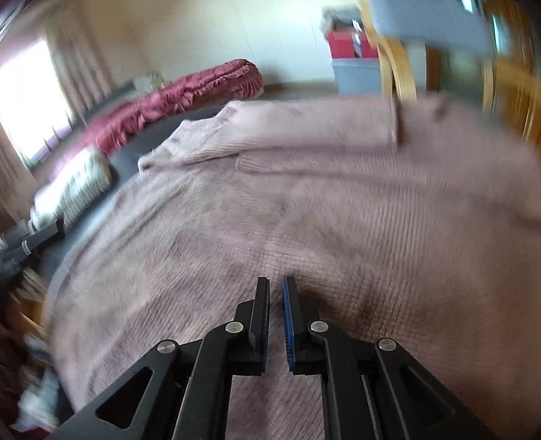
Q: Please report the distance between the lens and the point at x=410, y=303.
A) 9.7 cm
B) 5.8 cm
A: A
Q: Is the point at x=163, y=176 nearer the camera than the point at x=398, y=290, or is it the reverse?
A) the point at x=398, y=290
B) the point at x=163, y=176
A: A
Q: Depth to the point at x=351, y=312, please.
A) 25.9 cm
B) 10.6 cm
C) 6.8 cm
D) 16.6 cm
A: B
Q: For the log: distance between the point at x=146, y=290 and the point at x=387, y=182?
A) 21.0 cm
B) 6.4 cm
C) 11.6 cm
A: A
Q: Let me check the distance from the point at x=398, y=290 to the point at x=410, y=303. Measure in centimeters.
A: 1.1 cm
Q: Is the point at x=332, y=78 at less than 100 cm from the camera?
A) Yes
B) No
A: B
